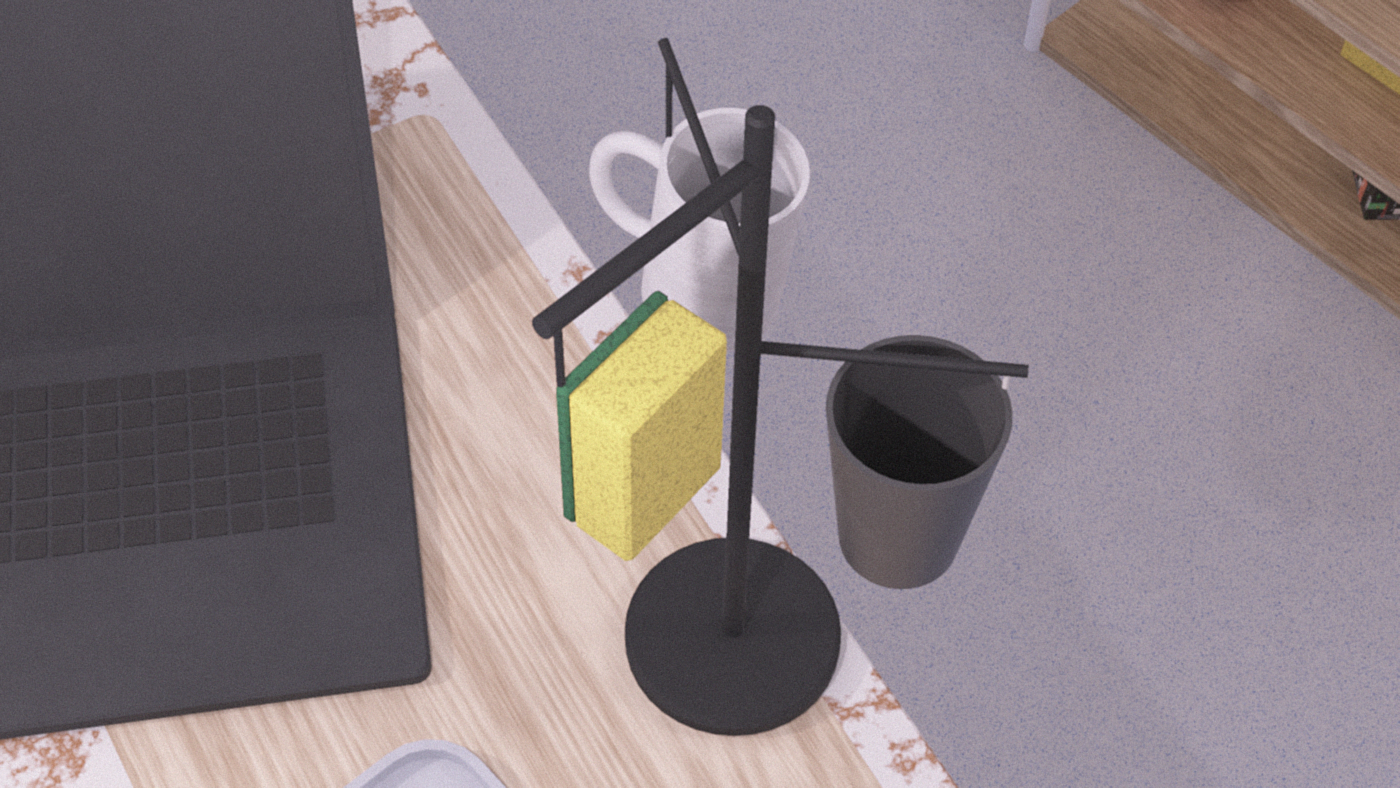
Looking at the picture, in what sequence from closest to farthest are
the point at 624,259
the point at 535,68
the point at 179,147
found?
the point at 624,259 → the point at 179,147 → the point at 535,68

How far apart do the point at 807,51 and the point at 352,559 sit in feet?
4.20

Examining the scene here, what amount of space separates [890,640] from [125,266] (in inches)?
36.05

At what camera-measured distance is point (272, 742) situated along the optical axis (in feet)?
3.85

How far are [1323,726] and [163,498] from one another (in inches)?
43.86

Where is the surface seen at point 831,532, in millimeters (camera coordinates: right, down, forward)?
(118, 124, 2061)

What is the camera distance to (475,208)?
4.502 feet

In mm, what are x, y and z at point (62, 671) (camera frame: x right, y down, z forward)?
(-327, 143, 1183)

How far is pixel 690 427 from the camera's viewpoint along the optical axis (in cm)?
89.2

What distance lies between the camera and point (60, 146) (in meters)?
1.24

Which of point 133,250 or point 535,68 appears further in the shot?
point 535,68

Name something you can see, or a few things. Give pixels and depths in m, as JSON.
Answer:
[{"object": "cup", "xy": [914, 448], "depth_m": 1.049}]

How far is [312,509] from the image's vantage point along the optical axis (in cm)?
123.8

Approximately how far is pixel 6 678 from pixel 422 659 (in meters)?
0.21

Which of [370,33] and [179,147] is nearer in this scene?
[179,147]

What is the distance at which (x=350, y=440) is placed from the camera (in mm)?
1264

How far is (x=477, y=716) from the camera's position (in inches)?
46.64

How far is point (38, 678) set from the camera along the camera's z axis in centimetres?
118.0
